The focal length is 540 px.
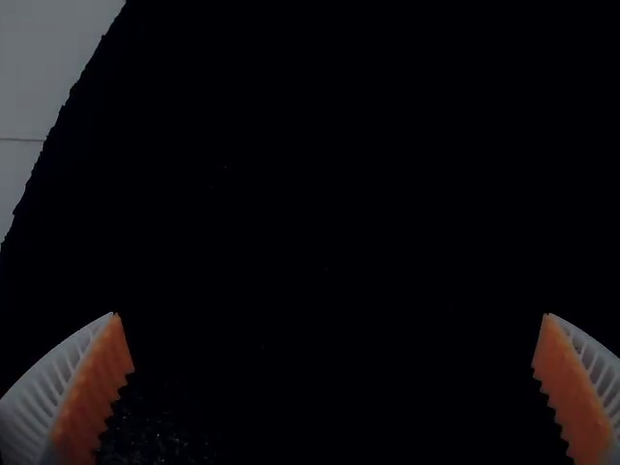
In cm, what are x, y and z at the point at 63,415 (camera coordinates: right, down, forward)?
(-5.5, 3.5, 8.8)

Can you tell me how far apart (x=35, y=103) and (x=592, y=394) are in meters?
0.290

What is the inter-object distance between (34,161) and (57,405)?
0.188m

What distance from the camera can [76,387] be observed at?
95 mm

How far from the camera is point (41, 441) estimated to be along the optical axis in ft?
0.264

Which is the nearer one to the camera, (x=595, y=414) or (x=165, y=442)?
(x=595, y=414)

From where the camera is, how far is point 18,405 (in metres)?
0.085

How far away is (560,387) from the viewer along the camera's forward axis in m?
0.110

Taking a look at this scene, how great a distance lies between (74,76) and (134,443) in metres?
0.200

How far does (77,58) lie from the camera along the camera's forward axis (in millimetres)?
258

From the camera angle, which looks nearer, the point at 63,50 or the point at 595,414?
the point at 595,414

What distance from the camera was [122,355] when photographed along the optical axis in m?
0.120

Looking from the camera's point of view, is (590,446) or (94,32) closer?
(590,446)

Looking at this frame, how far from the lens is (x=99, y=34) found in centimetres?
26.5

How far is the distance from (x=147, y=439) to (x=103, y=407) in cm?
8.1

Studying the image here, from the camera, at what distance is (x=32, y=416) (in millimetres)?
84

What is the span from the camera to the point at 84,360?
0.102 metres

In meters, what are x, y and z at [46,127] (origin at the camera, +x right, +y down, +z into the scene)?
(-0.155, -0.061, 0.238)

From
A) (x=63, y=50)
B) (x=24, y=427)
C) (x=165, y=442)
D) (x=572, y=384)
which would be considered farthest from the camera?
(x=63, y=50)

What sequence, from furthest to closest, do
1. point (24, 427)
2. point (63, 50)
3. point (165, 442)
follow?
point (63, 50), point (165, 442), point (24, 427)

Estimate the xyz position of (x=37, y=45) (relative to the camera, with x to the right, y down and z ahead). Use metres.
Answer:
(-0.192, -0.126, 0.264)

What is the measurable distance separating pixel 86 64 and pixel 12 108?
0.053 metres

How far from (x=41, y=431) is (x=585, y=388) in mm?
111
